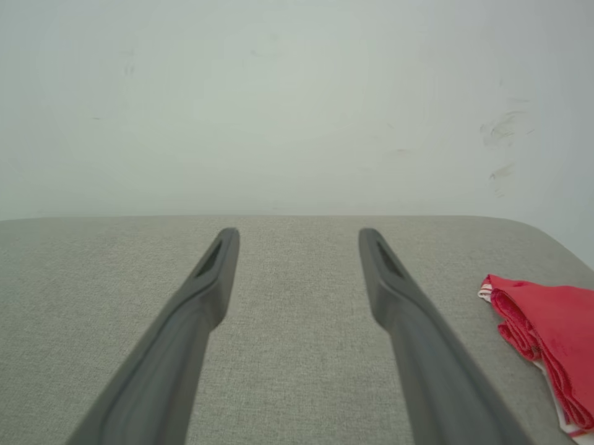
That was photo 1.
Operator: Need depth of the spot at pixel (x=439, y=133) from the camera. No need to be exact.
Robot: The spot at pixel (x=439, y=133) sits 583 mm from the camera.
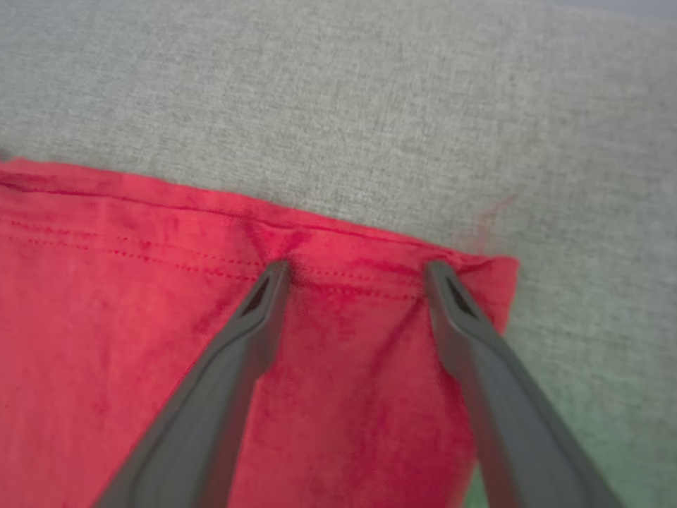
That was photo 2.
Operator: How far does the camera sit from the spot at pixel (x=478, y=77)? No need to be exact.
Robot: Seen from the camera, the spot at pixel (x=478, y=77) lies at a depth of 99 mm.
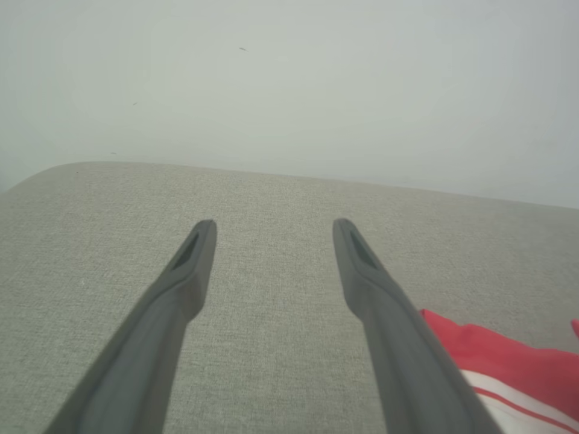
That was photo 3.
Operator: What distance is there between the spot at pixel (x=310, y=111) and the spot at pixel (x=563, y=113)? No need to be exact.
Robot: The direct distance between the spot at pixel (x=310, y=111) and the spot at pixel (x=563, y=113) works out to 501 mm.
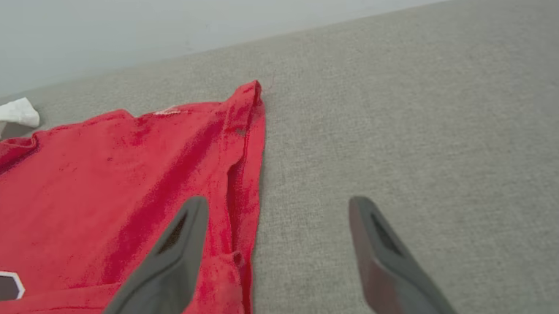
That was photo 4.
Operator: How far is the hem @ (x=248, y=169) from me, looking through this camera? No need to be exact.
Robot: The camera is separated from the hem @ (x=248, y=169) by 227 mm.
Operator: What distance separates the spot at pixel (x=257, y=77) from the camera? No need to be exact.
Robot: In camera coordinates, the spot at pixel (x=257, y=77) has a depth of 324 mm.
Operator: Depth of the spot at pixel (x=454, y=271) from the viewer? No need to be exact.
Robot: The spot at pixel (x=454, y=271) lies at roughly 166 mm from the camera.
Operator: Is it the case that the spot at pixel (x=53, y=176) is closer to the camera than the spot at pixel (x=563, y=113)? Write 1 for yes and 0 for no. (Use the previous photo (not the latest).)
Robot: 1
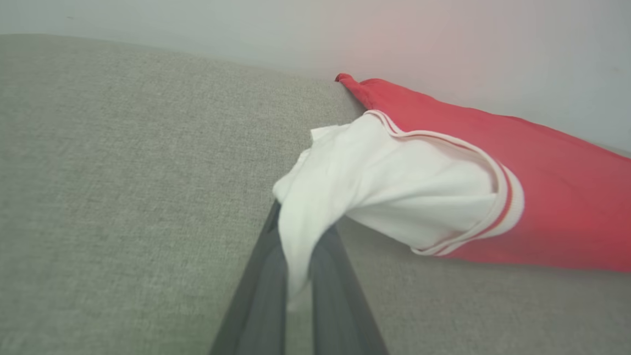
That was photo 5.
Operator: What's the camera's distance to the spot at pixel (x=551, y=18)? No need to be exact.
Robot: The spot at pixel (x=551, y=18) appears at a camera distance of 380 mm.
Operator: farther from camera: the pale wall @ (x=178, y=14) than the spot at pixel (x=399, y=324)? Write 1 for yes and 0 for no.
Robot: 1
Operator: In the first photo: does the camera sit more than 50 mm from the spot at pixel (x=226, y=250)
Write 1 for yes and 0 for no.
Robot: 1
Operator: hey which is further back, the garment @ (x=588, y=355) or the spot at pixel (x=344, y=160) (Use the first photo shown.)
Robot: Of the garment @ (x=588, y=355) and the spot at pixel (x=344, y=160), the camera is farther from the spot at pixel (x=344, y=160).
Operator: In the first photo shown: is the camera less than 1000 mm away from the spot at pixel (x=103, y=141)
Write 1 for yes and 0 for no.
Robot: 1
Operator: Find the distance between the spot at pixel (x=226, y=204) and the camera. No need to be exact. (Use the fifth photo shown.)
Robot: Measured from the camera, the spot at pixel (x=226, y=204) is 159 mm away.
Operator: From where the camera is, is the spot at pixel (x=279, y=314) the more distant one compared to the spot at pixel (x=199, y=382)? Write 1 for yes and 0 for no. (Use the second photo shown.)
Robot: 1
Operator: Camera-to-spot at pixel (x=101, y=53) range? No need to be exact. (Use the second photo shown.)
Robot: The spot at pixel (x=101, y=53) lies at roughly 121 mm from the camera.
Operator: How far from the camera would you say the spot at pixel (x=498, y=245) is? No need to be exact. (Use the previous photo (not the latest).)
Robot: The distance from the camera to the spot at pixel (x=498, y=245) is 171 mm.
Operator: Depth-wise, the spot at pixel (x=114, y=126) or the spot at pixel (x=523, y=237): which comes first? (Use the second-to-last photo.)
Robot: Between the spot at pixel (x=114, y=126) and the spot at pixel (x=523, y=237), the lens is nearest to the spot at pixel (x=523, y=237).
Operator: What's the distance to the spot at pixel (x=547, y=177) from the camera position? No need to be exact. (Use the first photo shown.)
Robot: The spot at pixel (x=547, y=177) appears at a camera distance of 596 mm.
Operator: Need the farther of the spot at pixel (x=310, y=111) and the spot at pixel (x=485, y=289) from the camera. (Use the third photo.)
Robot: Between the spot at pixel (x=310, y=111) and the spot at pixel (x=485, y=289), the one lying at greater depth is the spot at pixel (x=310, y=111).
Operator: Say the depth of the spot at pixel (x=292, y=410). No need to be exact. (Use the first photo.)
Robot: The estimated depth of the spot at pixel (x=292, y=410) from the camera is 228 mm.
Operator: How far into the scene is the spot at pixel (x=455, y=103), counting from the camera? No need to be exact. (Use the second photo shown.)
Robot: The spot at pixel (x=455, y=103) appears at a camera distance of 99 mm.
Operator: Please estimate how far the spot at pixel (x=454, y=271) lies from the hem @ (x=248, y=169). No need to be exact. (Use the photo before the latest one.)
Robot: Straight-line distance, the spot at pixel (x=454, y=271) to the hem @ (x=248, y=169): 129 mm.
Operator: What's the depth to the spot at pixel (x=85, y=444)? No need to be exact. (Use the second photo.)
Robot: The spot at pixel (x=85, y=444) has a depth from the camera of 96 mm.
